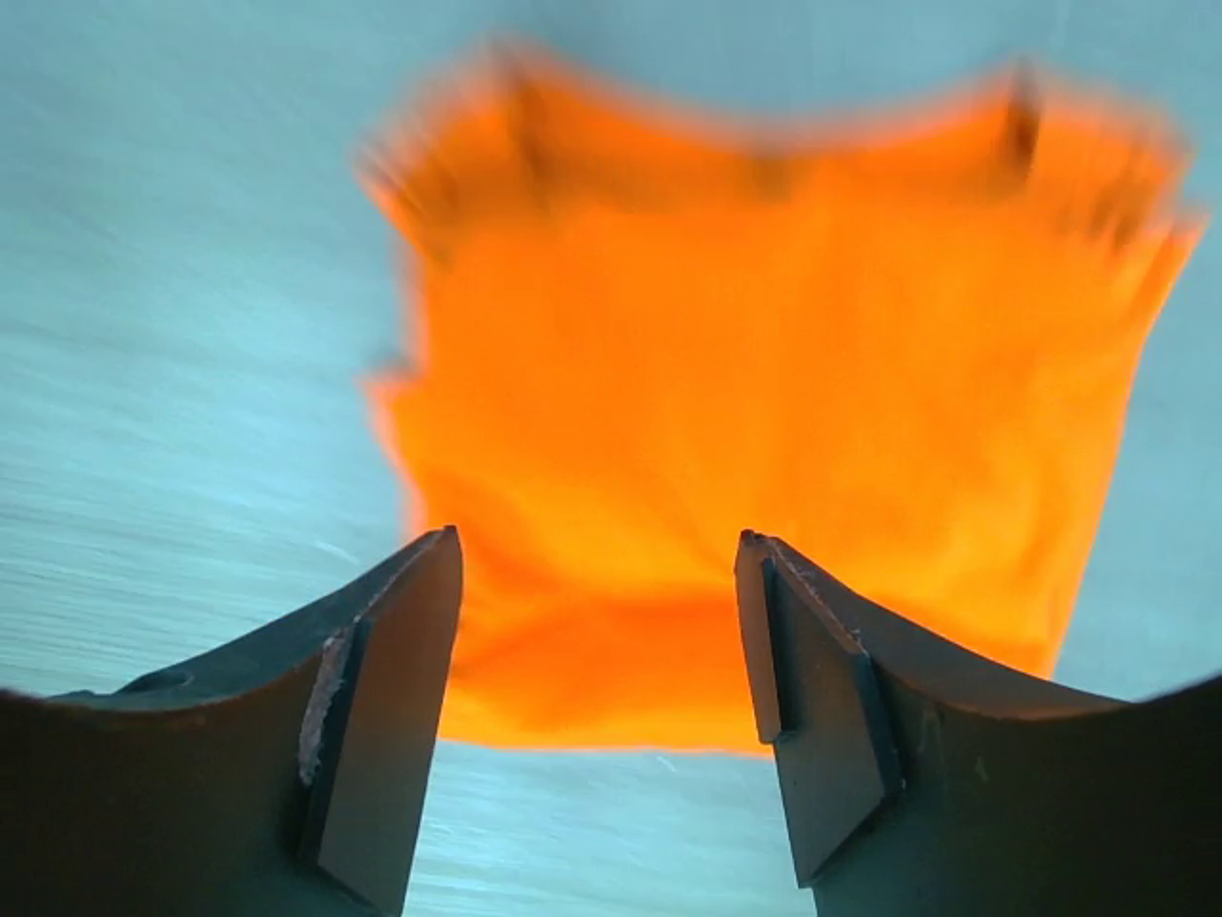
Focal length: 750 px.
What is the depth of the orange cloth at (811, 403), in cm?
23.7
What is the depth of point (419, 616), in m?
0.12
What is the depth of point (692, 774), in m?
0.29
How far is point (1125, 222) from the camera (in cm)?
21.6
